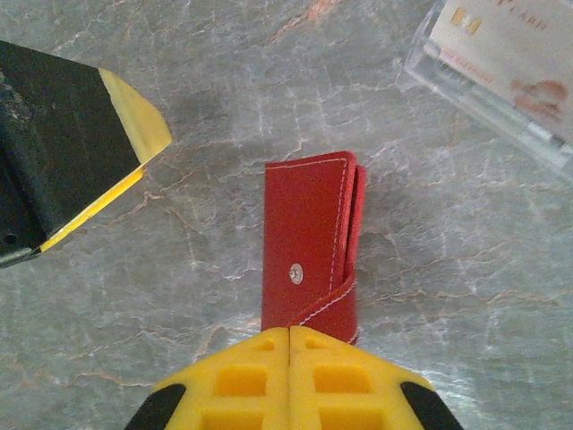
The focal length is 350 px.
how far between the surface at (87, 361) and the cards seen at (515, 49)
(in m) approx. 0.311 metres
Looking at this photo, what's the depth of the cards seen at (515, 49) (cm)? approx. 14.1 centimetres
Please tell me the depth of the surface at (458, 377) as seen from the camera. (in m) approx. 0.183 metres
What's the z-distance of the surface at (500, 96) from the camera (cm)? approx. 16.6 centimetres
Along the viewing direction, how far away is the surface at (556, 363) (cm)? approx. 17.0 centimetres
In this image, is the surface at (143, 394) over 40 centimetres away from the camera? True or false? false
